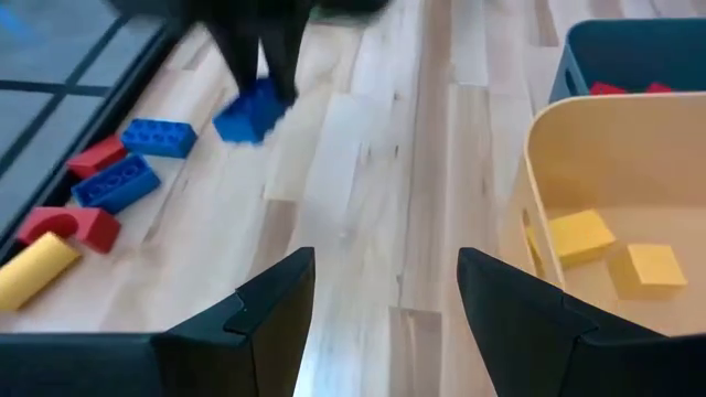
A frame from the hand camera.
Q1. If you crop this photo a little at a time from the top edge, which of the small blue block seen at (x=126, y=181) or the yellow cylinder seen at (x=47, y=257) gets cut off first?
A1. The small blue block.

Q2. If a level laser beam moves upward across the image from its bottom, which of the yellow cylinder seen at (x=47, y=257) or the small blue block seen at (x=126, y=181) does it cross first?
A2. The yellow cylinder.

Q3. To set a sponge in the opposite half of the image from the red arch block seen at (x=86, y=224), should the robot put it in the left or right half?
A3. Right.

